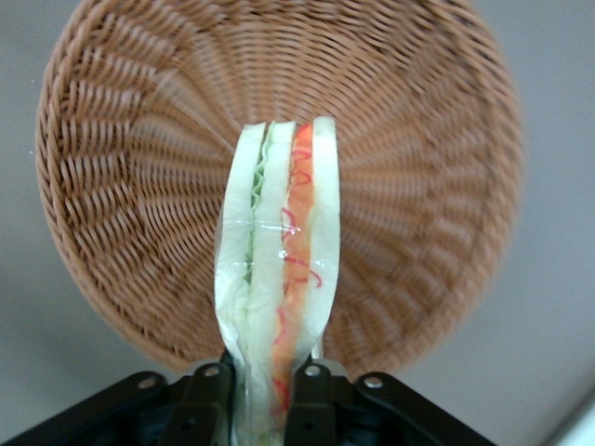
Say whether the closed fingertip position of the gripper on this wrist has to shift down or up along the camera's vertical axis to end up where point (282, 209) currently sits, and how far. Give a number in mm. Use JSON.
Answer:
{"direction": "up", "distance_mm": 60}

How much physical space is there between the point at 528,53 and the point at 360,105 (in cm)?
11.7

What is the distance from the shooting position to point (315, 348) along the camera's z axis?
0.131m

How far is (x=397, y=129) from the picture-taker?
0.242 m

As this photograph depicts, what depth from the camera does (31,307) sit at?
1.011 ft

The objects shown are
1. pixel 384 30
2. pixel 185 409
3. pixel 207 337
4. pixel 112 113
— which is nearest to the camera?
pixel 185 409

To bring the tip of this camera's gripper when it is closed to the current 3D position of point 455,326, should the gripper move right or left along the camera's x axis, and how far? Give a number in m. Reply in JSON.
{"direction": "right", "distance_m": 0.109}

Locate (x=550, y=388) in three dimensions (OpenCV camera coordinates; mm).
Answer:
(208, 134, 298)

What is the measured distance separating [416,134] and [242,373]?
19.2cm

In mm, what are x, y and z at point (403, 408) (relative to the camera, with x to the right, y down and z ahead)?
(28, 49, 97)

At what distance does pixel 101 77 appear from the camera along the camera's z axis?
224 mm

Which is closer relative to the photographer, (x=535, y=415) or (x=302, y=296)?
(x=302, y=296)

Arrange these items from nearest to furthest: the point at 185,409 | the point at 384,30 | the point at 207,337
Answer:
the point at 185,409 → the point at 384,30 → the point at 207,337

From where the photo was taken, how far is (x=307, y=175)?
15.4 cm

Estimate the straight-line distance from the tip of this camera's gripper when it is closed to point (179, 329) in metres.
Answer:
0.127

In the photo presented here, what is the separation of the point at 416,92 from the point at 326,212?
13.8 cm

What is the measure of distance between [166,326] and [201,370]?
158mm

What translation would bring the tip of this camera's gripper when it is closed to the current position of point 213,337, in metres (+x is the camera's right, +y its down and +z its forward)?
(-0.052, 0.030, 0.105)

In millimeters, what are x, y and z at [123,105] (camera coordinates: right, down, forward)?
(-120, -83, 243)

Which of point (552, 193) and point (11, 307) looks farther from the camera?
point (11, 307)

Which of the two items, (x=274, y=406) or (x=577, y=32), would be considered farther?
(x=577, y=32)

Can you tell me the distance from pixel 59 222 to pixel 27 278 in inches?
4.46

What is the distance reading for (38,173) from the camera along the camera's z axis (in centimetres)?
22.6

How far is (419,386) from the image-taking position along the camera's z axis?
30.5 cm

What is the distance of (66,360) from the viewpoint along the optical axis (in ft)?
1.047

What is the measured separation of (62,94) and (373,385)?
231 millimetres

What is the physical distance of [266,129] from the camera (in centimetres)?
17.4
